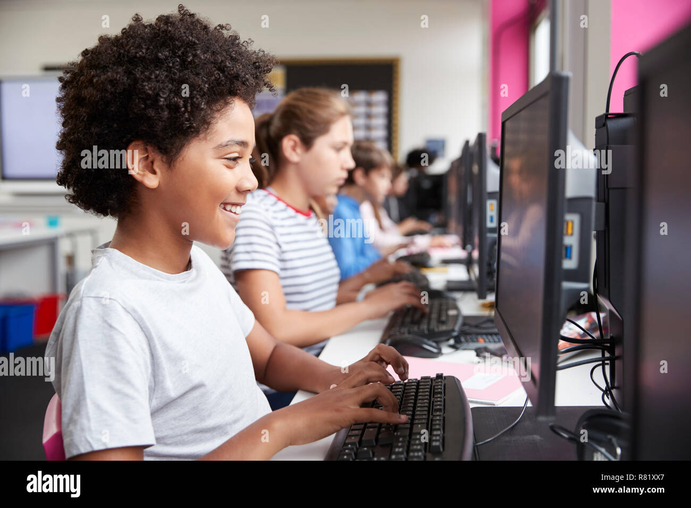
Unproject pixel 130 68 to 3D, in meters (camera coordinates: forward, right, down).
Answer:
(0.78, -0.28, -0.24)

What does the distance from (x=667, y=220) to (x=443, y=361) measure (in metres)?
0.70

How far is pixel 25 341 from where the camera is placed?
11.1 ft

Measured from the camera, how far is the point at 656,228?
51cm

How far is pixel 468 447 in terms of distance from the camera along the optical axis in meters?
0.69

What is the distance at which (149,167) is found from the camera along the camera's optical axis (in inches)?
31.7

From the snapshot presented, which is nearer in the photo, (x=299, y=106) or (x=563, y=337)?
(x=563, y=337)

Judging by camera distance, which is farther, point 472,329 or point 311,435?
point 472,329

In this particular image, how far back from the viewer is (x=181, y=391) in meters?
0.77

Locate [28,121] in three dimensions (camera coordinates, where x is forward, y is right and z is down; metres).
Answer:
(3.52, -1.85, -0.77)

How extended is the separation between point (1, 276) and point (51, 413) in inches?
135

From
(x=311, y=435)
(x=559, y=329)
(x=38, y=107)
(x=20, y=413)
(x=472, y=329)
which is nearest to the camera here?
(x=559, y=329)

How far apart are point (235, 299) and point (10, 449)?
1.49m

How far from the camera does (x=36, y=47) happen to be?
6586 mm

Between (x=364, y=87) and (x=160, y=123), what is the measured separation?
19.5 ft

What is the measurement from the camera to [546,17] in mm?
3859

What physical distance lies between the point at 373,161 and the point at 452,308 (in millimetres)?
2173

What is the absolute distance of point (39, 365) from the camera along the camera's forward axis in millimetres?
2861

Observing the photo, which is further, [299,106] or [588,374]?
[299,106]

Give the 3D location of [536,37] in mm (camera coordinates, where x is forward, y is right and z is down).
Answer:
(4344, 1378, -1559)

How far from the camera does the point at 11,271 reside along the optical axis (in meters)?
3.67

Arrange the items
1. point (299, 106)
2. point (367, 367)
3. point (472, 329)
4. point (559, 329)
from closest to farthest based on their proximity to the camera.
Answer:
1. point (559, 329)
2. point (367, 367)
3. point (472, 329)
4. point (299, 106)

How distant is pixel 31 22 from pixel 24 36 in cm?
18
